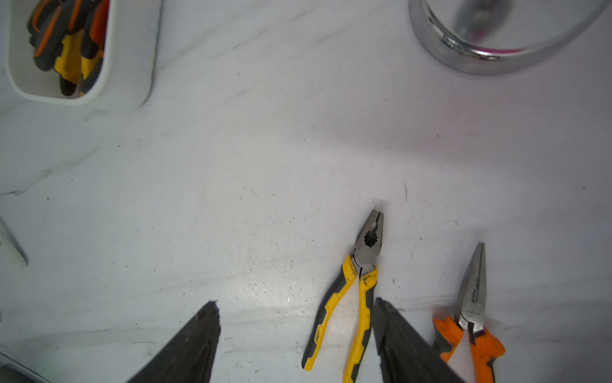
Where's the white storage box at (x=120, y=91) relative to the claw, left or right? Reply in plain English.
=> To bring the tool in line with the white storage box at (x=120, y=91), nudge it left.
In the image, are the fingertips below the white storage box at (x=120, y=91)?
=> Yes.
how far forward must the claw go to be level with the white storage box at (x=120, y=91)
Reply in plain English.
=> The forward offset of the white storage box at (x=120, y=91) from the gripper's fingertips along the approach axis is 8.1 in.
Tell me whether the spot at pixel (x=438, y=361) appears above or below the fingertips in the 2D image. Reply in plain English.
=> In the 2D image, the spot at pixel (x=438, y=361) is below the fingertips.
